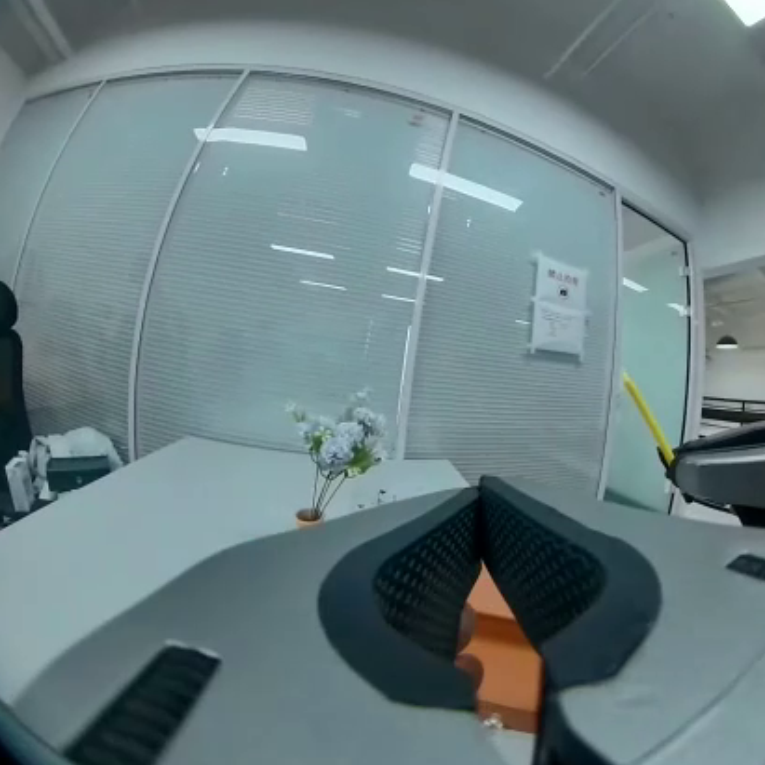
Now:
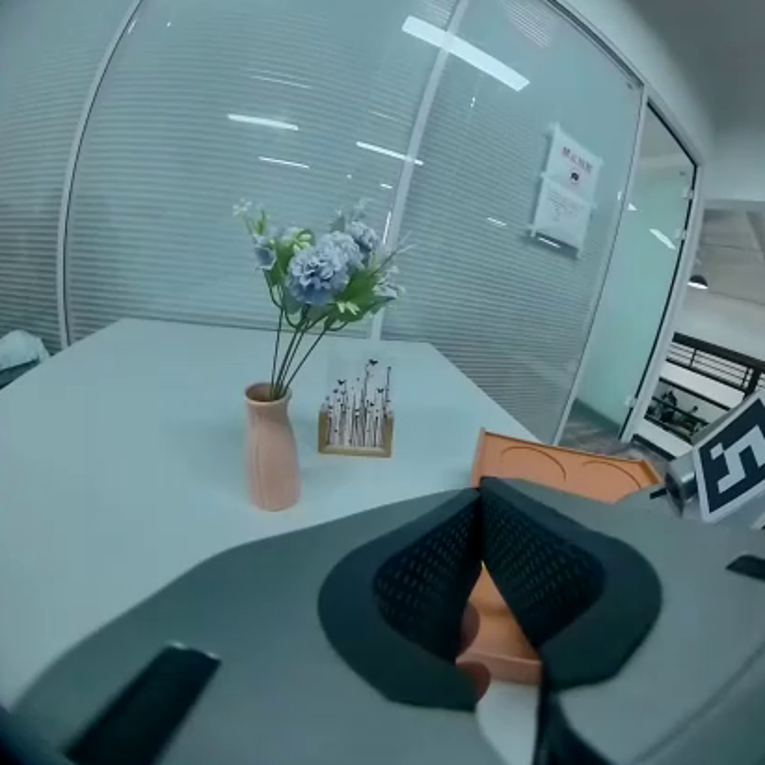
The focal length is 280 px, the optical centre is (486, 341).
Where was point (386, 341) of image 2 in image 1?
[407, 460]
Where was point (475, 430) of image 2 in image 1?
hidden
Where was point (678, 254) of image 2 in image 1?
[687, 329]
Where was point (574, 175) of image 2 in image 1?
[562, 292]
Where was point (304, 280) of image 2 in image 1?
[328, 459]
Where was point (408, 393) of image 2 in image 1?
hidden
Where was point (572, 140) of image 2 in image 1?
[555, 261]
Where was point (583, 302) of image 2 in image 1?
[595, 401]
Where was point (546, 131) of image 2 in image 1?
[531, 259]
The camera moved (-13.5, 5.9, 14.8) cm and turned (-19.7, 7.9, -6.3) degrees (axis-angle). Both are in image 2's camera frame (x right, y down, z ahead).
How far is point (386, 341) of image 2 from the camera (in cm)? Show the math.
Match in image 1: (407, 460)
Lens distortion: too large to triangulate
Depth ≈ 90.7 cm
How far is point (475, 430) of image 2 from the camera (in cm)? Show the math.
Match in image 1: hidden, so can't triangulate
Depth ≈ 50.7 cm
